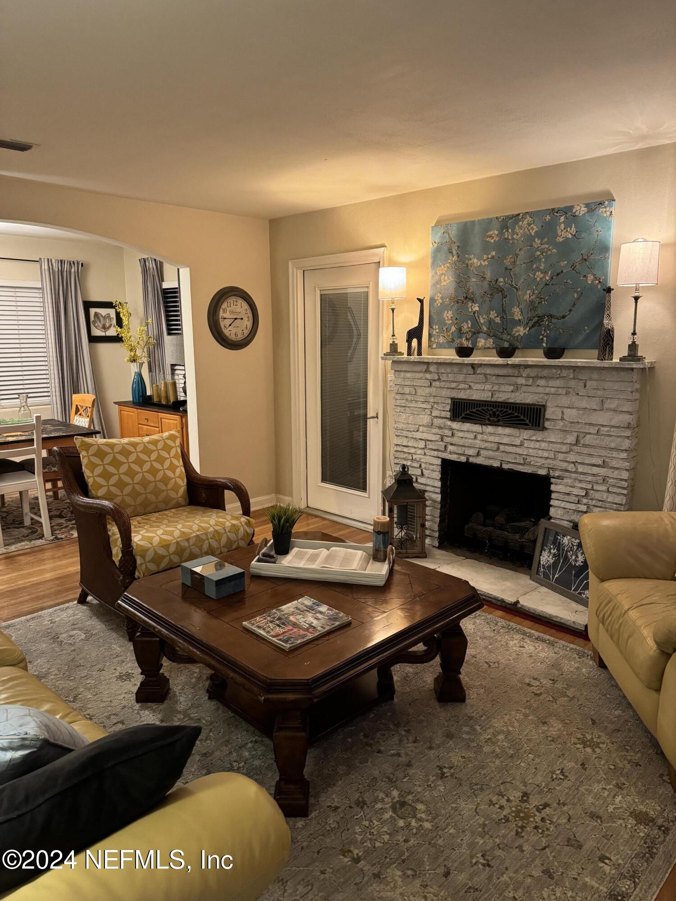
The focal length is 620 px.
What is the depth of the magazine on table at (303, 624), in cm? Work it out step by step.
Edges: (242, 624), (351, 620)
Real size ≈ 39.3 cm
Size in pixels = √((351 - 242)² + (624 - 620)²) = 109 px
Distance from the camera = focal length · real size / size in pixels = 620 · 39.3 / 109 = 223.5 cm
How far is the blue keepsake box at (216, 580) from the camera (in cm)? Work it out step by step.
Edges: (181, 564), (243, 591)
Real size ≈ 27.3 cm
Size in pixels = √((243 - 181)² + (591 - 564)²) = 68 px
Distance from the camera = focal length · real size / size in pixels = 620 · 27.3 / 68 = 248.9 cm
